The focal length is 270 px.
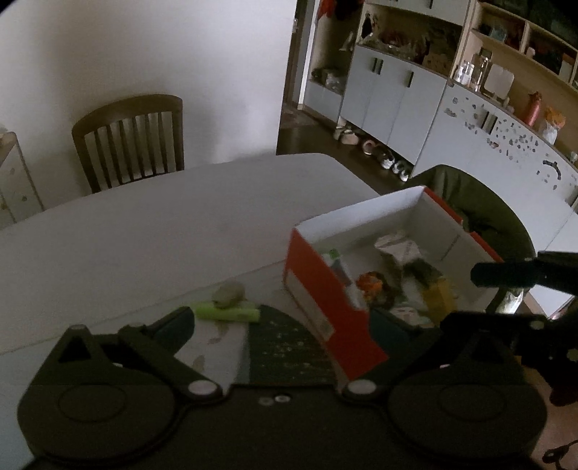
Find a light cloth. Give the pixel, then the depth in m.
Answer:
(213, 347), 0.283 m

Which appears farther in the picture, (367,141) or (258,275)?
(367,141)

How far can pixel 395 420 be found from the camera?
43mm

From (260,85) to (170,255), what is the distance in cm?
103.2

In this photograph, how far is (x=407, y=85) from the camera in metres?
1.693

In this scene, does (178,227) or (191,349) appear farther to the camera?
(178,227)

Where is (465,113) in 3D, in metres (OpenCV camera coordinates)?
(1.190, -0.823, 1.385)

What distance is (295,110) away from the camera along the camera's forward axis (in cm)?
281.5

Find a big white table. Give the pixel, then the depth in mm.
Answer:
[151, 235], 384 mm

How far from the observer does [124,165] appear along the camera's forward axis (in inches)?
35.94

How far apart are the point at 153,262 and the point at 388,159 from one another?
214.7cm

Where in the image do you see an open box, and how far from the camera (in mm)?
(318, 285), 280 mm

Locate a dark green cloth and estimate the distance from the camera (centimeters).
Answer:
[285,347], 29.6 centimeters

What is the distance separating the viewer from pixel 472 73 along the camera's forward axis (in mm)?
1338

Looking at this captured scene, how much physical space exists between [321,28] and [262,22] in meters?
1.897

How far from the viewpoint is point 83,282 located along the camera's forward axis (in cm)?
30.4

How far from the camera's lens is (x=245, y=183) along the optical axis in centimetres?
50.6

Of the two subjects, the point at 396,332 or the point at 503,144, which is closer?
the point at 396,332

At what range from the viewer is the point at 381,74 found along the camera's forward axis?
6.056 ft

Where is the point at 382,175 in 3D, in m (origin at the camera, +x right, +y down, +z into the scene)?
(0.776, -0.494, 2.106)

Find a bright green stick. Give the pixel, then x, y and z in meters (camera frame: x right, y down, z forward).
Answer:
(227, 313), at (-0.072, 0.092, 0.301)

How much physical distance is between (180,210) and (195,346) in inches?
9.53
